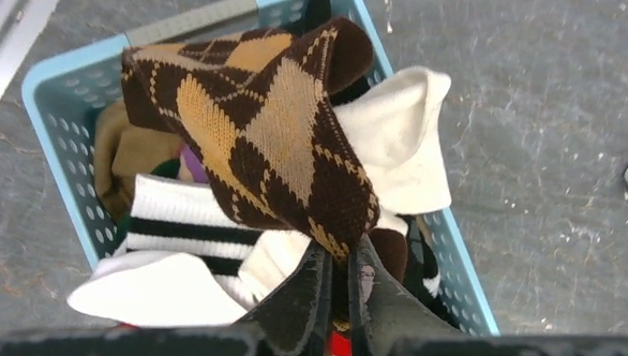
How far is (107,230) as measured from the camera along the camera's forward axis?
0.975 ft

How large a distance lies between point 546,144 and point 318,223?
0.343 m

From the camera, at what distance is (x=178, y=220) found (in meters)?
0.255

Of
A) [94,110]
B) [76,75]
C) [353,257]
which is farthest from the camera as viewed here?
[94,110]

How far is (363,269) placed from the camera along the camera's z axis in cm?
10.7

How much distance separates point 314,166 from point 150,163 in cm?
21.1

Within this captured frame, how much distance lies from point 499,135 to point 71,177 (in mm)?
326

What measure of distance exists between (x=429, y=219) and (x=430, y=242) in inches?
0.91

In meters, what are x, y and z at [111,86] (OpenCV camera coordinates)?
(-0.132, -0.060, 0.314)

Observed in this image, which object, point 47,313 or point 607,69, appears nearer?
point 47,313

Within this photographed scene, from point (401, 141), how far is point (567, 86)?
257 mm

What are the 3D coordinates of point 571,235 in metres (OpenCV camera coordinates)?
(0.230, 0.051, 0.395)

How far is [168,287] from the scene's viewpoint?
0.228 m

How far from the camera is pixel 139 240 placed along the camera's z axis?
252mm

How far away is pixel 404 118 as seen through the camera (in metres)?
0.231

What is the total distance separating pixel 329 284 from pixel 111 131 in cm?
25.7

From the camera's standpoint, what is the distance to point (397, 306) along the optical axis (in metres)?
0.086

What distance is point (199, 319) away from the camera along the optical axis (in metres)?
0.230

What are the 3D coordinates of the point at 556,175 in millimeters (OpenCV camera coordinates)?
(217, -2, 397)

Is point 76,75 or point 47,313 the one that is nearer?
point 76,75

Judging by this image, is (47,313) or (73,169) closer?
(73,169)

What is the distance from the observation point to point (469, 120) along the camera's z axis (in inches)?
15.40

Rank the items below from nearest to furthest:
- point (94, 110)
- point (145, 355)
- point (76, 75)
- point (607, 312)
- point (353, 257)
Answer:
1. point (145, 355)
2. point (353, 257)
3. point (76, 75)
4. point (94, 110)
5. point (607, 312)
